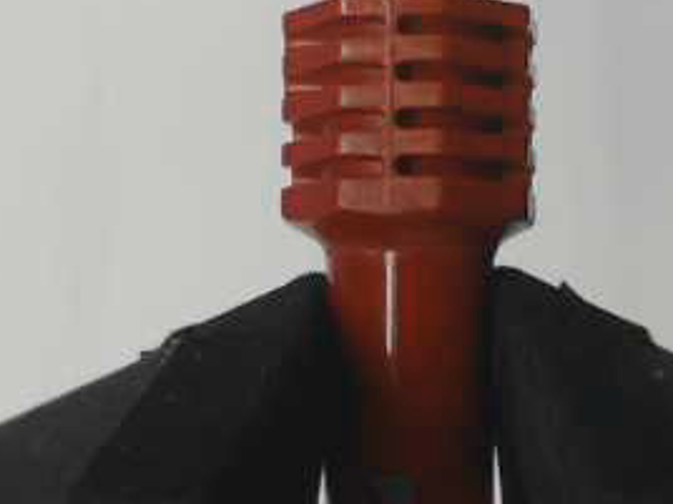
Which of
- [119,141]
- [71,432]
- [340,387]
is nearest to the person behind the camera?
[71,432]

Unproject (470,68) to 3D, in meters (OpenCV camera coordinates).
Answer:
(0.012, -0.017, 0.150)

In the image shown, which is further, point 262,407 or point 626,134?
point 626,134

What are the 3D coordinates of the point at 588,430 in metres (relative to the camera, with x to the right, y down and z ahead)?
(0.015, 0.011, 0.100)

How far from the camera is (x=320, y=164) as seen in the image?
0.15 metres

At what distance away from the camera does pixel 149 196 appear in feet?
1.01

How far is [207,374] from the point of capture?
11.4 cm

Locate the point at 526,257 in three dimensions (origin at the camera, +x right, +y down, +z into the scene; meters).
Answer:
(0.037, 0.001, 0.317)

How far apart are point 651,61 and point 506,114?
0.17 meters

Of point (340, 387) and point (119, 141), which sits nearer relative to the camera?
point (340, 387)

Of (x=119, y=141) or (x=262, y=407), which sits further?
(x=119, y=141)

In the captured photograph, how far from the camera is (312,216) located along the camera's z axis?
15.2cm

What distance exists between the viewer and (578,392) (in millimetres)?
109

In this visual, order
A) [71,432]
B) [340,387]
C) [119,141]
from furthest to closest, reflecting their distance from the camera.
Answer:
[119,141] > [340,387] > [71,432]

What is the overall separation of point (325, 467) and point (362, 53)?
39 millimetres

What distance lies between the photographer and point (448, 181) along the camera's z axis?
146mm

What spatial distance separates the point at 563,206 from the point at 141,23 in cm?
8.8

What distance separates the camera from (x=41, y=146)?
30.5 centimetres

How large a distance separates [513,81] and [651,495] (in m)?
0.07

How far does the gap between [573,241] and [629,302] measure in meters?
0.02

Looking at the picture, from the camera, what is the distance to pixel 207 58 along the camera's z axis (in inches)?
12.10

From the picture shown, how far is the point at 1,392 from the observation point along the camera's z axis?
0.31m
